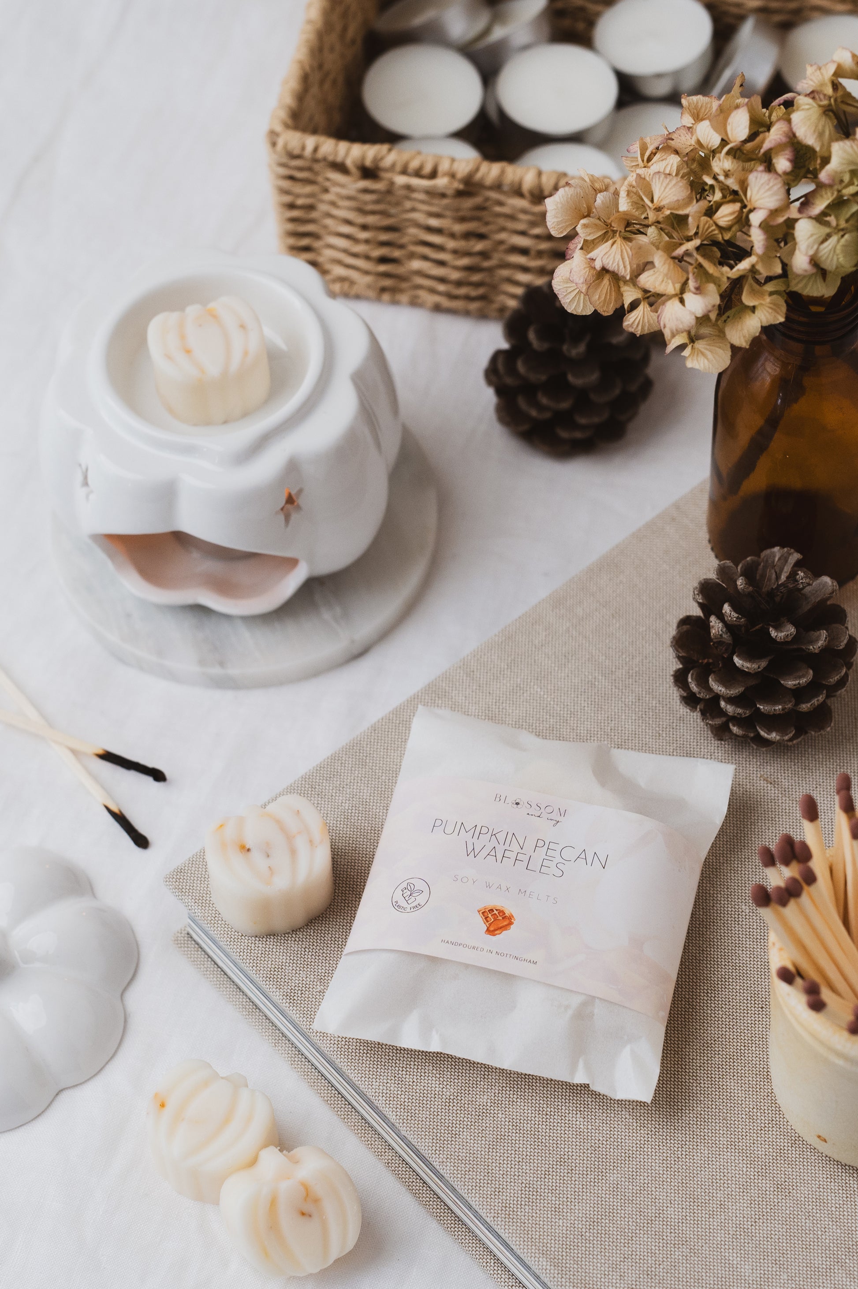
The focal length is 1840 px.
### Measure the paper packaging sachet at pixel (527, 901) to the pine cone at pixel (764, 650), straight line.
approximately 9.6 centimeters

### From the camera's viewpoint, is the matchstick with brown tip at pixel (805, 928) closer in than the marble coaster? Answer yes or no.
yes

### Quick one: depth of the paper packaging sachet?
approximately 47.8 centimeters

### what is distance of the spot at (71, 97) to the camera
approximately 71.7 centimeters

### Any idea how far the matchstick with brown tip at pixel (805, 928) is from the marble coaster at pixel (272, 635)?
approximately 21.3 centimeters

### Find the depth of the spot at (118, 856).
approximately 54.3 centimeters

